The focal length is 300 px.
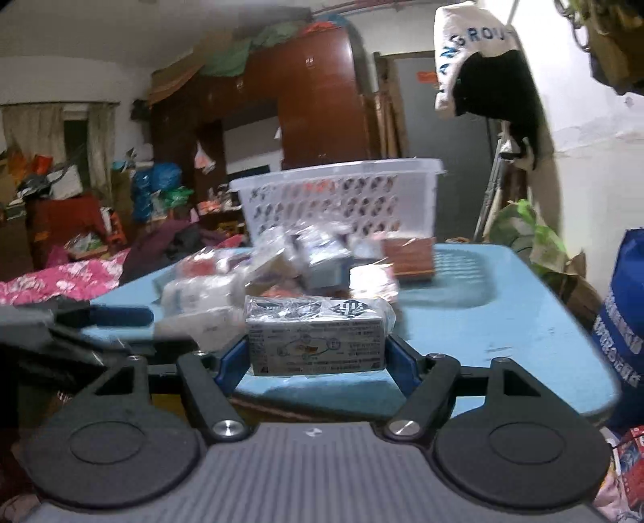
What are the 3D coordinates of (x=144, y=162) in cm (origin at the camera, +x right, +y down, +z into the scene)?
(-224.9, -137.0, 315.0)

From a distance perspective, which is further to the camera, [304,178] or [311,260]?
[304,178]

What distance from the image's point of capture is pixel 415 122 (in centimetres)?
235.6

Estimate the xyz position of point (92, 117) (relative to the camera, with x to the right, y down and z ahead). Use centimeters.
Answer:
(-286.8, -191.5, 255.5)

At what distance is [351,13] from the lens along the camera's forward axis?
230.2cm

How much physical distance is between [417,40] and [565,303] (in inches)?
113.72

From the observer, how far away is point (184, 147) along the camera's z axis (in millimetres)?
2992

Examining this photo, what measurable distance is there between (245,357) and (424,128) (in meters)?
2.744

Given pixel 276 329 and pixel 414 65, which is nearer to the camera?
pixel 276 329

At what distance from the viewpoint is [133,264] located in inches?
46.08

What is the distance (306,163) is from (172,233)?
1594mm

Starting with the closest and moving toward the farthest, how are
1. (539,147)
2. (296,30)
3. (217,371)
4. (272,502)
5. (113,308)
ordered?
(272,502) → (217,371) → (113,308) → (539,147) → (296,30)

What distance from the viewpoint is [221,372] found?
0.314ft

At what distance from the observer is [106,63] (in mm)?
2443

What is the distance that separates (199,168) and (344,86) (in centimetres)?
183.0

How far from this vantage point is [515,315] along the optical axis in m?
0.205

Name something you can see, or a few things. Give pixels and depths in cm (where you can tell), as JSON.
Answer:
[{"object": "wrapped silver-grey box", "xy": [316, 336], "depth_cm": 12.2}, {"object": "blue bag", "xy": [624, 322]}, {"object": "basket", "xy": [342, 197], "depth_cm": 33.4}]

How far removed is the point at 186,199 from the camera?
3002mm
